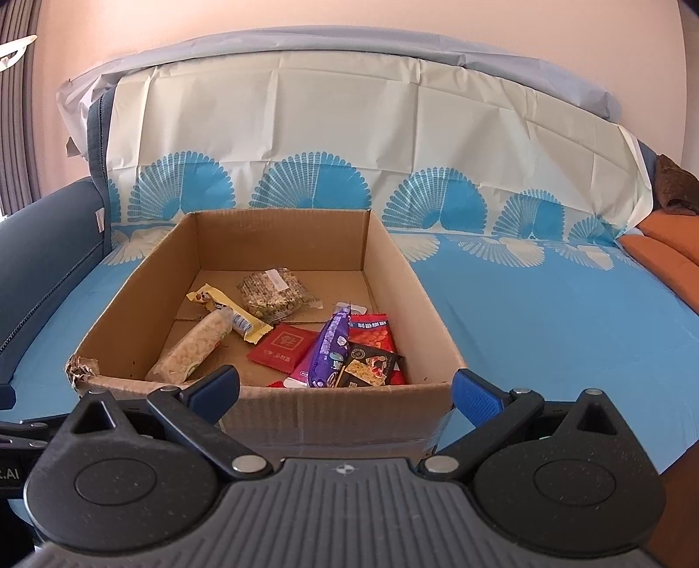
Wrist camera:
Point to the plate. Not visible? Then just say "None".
None

Find the depth of the pale pinkish wall @ (349, 17). [inches]
Not visible? Then just say "None".
about 25.3 inches

